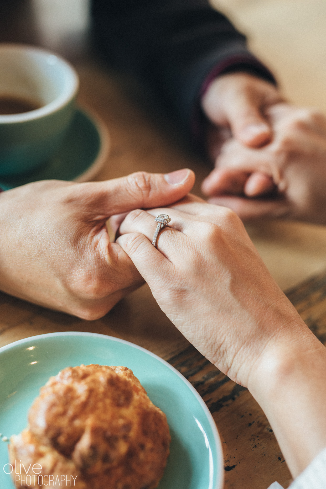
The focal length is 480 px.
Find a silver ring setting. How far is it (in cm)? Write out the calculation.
Pixel: (160, 226)
Endpoints: (153, 245), (165, 214)
Size in the image = sqrt((165 - 153)^2 + (245 - 214)^2) = 33 px
Real size: about 2.0 cm
Depth = focal length * real size / size in the image = 480 * 2.0 / 33 = 29.1 cm
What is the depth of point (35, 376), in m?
0.25
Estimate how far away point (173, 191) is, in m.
0.31
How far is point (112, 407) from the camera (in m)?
0.23
